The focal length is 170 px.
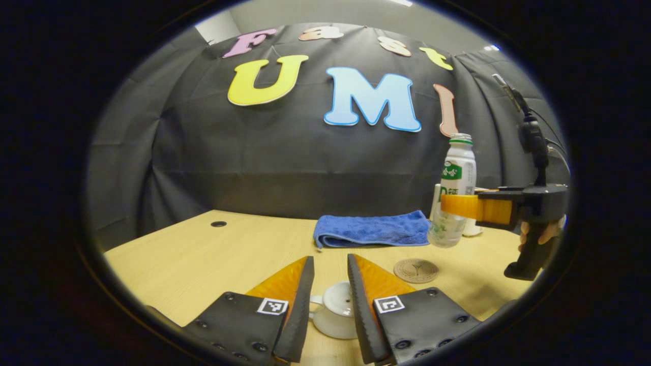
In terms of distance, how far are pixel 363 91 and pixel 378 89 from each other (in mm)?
68

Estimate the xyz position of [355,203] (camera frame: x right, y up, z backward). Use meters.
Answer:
(0.106, -0.076, -0.570)

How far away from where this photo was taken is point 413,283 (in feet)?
0.644

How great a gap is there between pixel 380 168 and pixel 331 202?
22.6 cm

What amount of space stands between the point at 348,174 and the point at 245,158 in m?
0.381

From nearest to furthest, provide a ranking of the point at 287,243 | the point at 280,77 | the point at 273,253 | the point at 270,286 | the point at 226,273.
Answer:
the point at 270,286 → the point at 226,273 → the point at 273,253 → the point at 287,243 → the point at 280,77

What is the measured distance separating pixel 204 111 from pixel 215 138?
0.174 metres

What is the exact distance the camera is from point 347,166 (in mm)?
551

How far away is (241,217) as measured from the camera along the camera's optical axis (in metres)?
0.538

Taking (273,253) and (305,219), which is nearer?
(273,253)

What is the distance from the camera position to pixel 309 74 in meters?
0.524

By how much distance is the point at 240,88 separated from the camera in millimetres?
492

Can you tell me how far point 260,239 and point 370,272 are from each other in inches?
14.17

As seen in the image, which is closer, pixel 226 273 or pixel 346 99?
pixel 226 273

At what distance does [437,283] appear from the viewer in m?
0.177

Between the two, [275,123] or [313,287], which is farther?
[275,123]

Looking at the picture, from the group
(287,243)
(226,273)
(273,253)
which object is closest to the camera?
(226,273)

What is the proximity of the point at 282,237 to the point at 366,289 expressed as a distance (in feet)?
1.212

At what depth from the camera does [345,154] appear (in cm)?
54.7

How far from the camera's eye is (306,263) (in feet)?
0.425

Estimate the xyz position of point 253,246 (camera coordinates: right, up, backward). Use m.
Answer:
(-0.178, -0.170, -0.339)

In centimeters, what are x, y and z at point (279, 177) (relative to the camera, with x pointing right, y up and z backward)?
(-16.4, 3.2, -55.4)

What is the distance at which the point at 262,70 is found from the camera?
1.669ft
